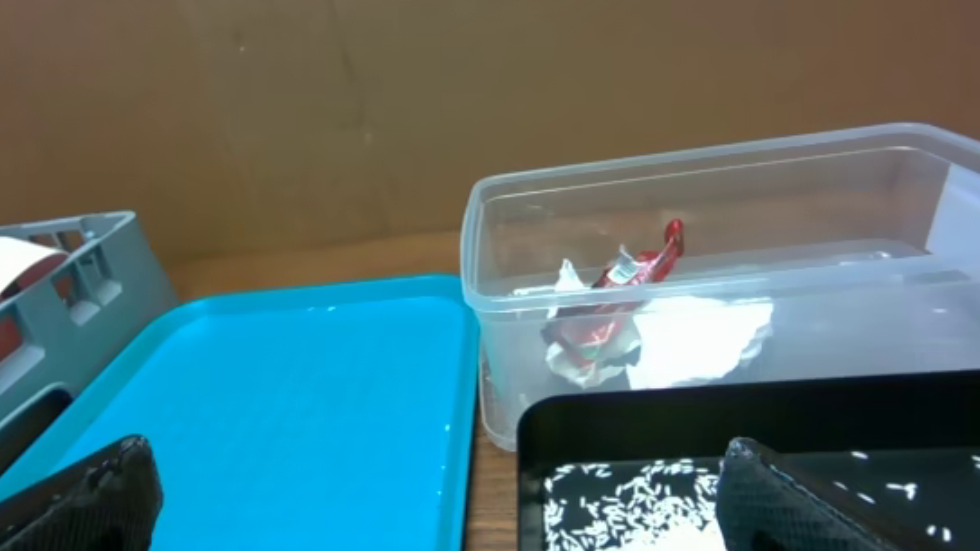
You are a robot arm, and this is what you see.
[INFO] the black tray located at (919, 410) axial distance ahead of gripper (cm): 15
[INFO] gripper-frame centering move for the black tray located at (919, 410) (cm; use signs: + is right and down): (23, 11)
